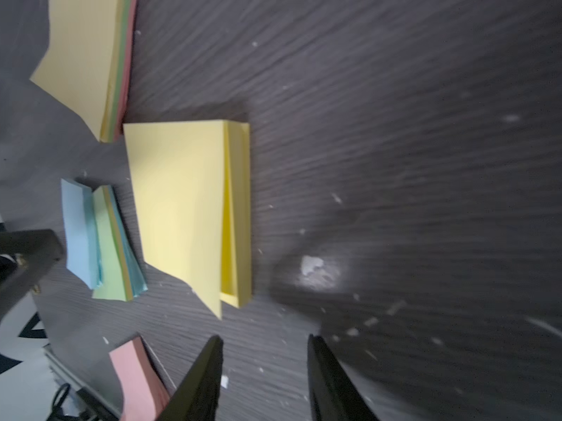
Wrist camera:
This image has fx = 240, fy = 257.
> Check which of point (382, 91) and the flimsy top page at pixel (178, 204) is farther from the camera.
flimsy top page at pixel (178, 204)
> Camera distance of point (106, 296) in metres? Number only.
0.180
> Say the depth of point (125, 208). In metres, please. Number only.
0.157
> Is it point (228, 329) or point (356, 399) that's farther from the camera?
point (228, 329)
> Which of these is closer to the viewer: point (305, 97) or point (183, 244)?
point (305, 97)
